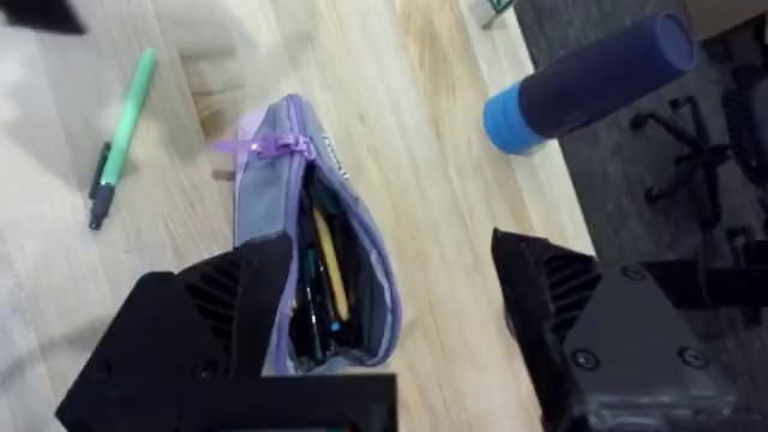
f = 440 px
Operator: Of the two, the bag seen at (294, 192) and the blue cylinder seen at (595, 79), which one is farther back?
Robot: The blue cylinder
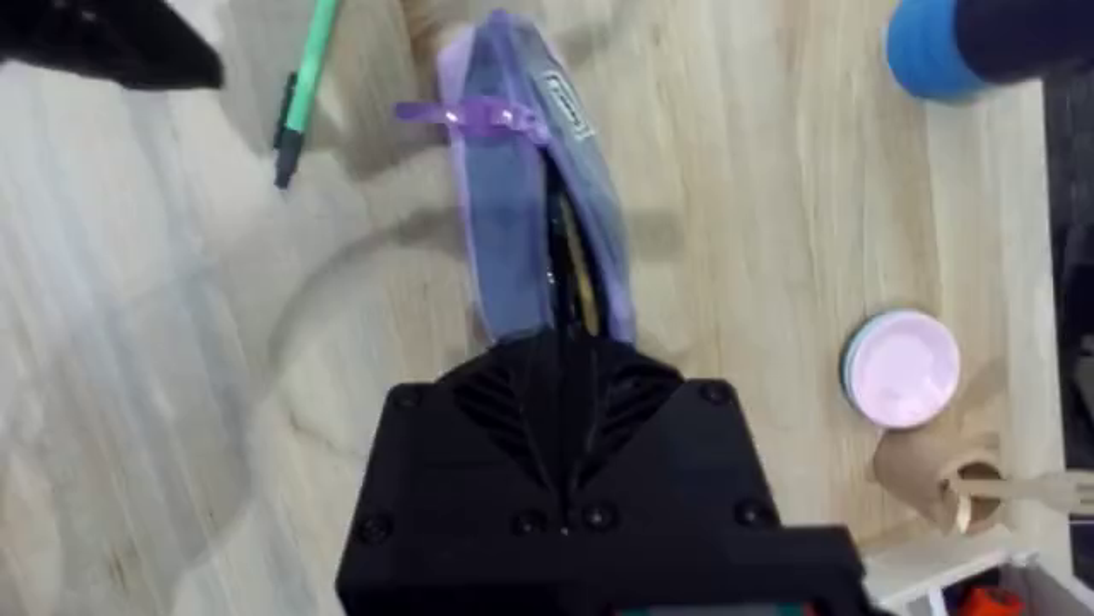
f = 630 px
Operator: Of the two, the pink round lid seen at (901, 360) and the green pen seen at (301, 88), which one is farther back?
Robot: The pink round lid
